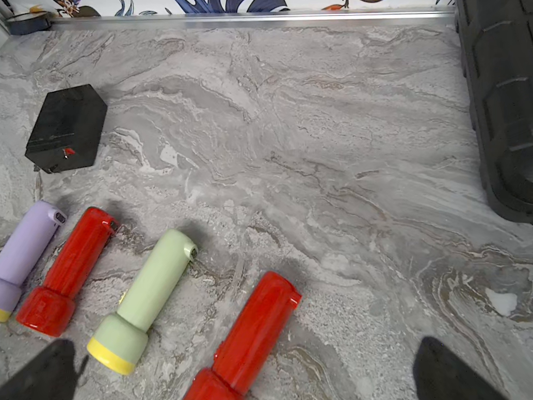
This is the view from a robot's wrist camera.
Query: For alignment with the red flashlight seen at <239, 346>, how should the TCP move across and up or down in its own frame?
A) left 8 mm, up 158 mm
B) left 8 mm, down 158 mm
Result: B)
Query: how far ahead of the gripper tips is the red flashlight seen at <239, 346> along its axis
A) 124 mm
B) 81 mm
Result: A)
